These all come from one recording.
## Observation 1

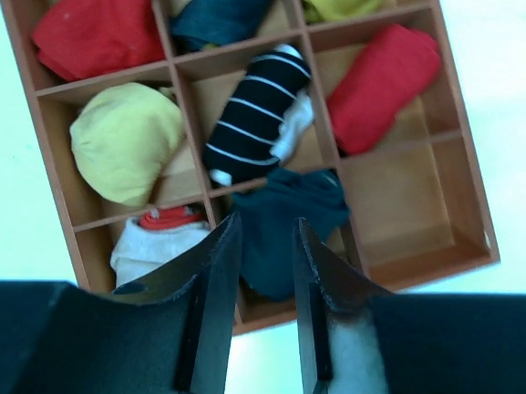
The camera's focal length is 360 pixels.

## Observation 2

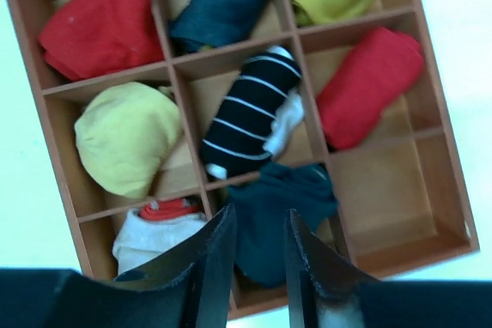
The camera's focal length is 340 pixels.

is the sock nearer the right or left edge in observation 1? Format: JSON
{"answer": "right"}

